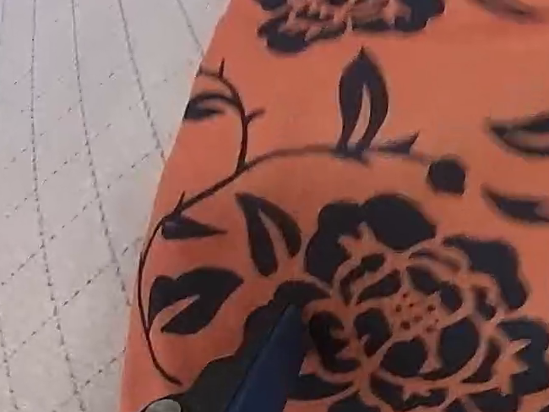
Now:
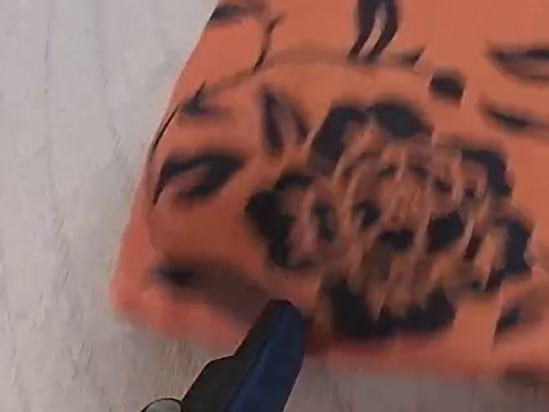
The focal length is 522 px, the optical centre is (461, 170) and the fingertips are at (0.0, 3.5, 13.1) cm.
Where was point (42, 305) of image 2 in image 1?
[47, 408]
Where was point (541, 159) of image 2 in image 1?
out of view
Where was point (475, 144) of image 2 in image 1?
[483, 239]
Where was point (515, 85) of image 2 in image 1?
[522, 163]
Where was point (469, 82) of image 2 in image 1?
[471, 166]
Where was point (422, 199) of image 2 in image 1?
[431, 308]
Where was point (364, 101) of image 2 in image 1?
[357, 202]
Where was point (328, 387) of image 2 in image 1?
out of view
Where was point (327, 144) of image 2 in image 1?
[321, 255]
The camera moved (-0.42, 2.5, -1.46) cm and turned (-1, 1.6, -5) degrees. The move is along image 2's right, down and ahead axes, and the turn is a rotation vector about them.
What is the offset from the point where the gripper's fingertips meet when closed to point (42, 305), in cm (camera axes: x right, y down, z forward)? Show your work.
In image 1: (47, 408)
Lens distortion: too large to triangulate
Estimated depth ≈ 14.0 cm
Right of the camera ≈ -15.3 cm
Down from the camera ≈ 5.0 cm
Offset = (right, down, depth) - fingertips = (-15.3, 5.0, 14.0) - (0.0, 3.5, 13.1) = (-15.3, 1.5, 0.9) cm
Would the fingertips close on that exact spot? no
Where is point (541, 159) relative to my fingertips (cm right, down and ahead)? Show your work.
In image 1: out of view, so can't triangulate
Estimated depth ≈ 15.0 cm
Right of the camera = (x - centre x) · depth / focal length = (541 - 461) · 15.0 / 522 = 2.3 cm
Down from the camera = (y - centre y) · depth / focal length = (159 - 170) · 15.0 / 522 = -0.3 cm
Offset = (right, down, depth) - fingertips = (2.3, -0.3, 15.0) - (0.0, 3.5, 13.1) = (2.3, -3.8, 1.9) cm
Would the fingertips close on that exact spot? no
